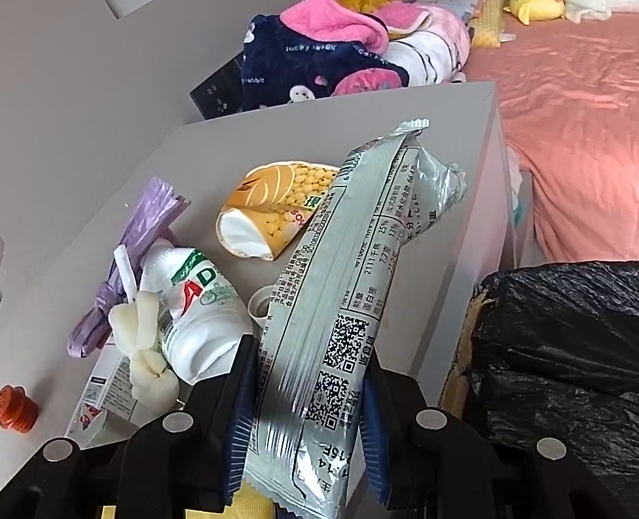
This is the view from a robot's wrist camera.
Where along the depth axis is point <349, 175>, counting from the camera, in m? 0.121m
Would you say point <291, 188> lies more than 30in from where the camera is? No
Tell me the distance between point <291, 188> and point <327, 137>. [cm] 10.6cm
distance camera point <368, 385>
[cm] 9.6cm
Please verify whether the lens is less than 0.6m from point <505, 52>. No
